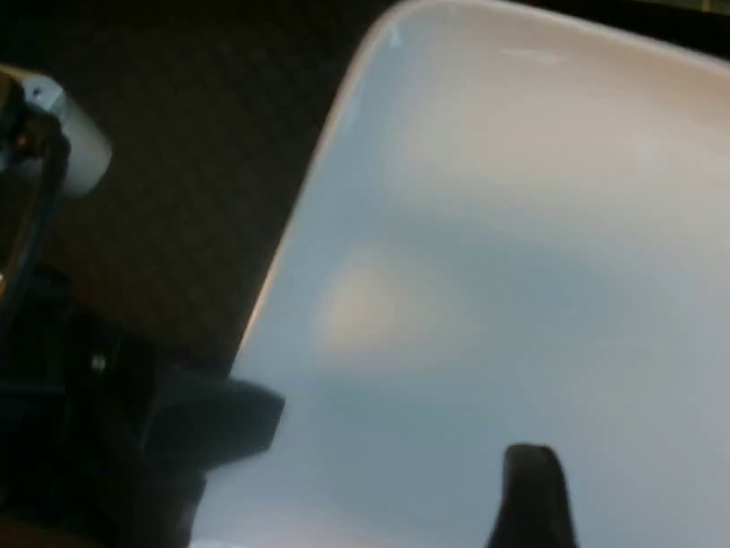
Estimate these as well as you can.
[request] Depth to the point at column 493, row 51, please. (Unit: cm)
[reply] 27.0
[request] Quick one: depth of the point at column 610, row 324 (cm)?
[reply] 26.4
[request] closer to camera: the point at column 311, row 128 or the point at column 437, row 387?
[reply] point at column 437, row 387
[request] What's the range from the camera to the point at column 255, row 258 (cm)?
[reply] 33.0
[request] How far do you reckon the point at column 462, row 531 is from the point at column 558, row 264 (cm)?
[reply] 9.3
